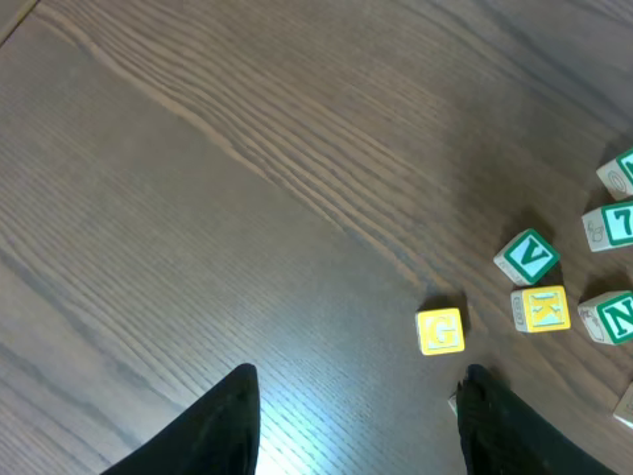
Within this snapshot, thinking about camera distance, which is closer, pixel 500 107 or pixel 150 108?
pixel 500 107

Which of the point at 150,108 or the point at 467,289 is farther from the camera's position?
the point at 150,108

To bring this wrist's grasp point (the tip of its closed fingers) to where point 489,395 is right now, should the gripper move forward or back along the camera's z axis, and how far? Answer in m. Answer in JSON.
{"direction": "back", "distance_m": 0.021}

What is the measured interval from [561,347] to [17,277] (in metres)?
0.451

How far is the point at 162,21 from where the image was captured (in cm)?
41.0

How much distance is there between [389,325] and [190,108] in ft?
0.838

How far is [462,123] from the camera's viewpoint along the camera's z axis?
0.349 meters

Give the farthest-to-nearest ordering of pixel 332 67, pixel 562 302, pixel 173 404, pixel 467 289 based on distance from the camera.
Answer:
pixel 332 67 > pixel 173 404 > pixel 467 289 > pixel 562 302

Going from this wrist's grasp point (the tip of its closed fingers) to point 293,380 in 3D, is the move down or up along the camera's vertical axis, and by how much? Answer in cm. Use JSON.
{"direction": "down", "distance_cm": 7.8}

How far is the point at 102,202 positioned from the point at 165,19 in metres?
0.180

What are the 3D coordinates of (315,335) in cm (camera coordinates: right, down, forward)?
(0.0, 7.8, 34.0)

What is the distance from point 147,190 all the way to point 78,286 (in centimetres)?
9.9

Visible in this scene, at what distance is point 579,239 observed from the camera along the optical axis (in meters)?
0.318

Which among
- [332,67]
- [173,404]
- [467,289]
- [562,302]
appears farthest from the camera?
[332,67]

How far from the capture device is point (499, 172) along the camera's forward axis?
33.7cm

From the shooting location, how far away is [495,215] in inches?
13.08

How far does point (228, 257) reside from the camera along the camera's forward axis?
14.25 inches

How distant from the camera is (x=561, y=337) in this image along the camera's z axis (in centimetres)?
31.0

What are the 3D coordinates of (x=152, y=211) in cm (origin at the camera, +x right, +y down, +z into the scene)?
(-13.9, -2.2, 38.0)

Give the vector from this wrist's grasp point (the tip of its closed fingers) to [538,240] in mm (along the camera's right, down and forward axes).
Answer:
(153, -31, 201)

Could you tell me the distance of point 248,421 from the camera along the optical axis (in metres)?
0.089

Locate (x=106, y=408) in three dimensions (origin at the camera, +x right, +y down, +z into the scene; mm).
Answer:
(-168, 137, 358)

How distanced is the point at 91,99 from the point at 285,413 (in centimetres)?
32.7

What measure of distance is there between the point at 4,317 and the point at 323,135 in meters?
0.312

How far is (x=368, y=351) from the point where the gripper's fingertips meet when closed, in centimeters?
24.5

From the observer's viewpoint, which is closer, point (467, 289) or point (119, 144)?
point (467, 289)

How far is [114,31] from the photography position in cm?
41.7
